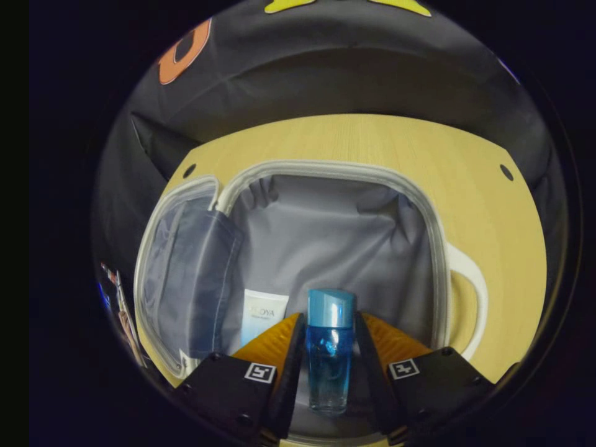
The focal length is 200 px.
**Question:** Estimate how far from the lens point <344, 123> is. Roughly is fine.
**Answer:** 38 cm

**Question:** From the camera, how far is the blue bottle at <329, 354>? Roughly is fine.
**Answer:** 11 cm

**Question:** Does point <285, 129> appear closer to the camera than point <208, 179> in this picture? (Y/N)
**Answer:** N

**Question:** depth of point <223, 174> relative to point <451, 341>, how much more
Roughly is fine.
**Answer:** 26 cm

